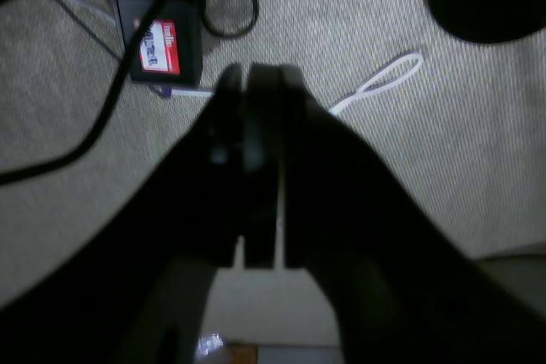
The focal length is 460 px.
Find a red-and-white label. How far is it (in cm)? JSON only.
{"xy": [157, 44], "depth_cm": 60.3}
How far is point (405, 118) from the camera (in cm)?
79.1
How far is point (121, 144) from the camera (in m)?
0.866
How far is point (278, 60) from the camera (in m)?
0.712
